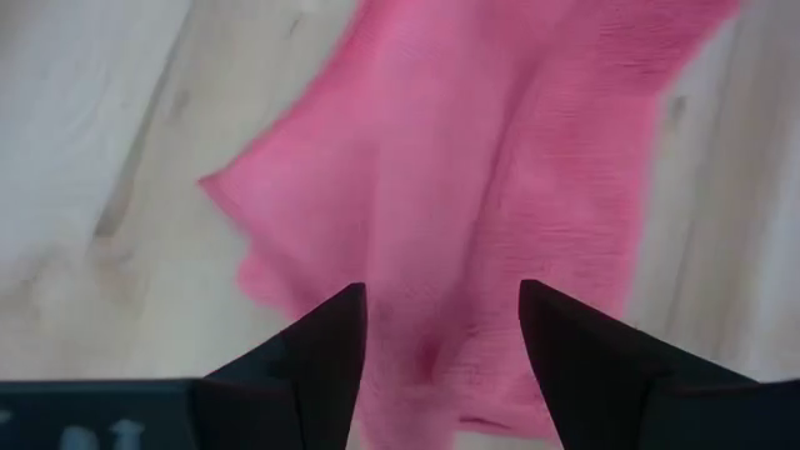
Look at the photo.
**Question:** Would the gripper still be short of the pink towel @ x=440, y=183 after advancing 100 millimetres in the direction it points?
**Answer:** No.

**Question:** For alignment with the pink towel, how much vertical motion in the tool frame does the gripper need? (in mm) No need to be exact.
**Answer:** 19 millimetres up.

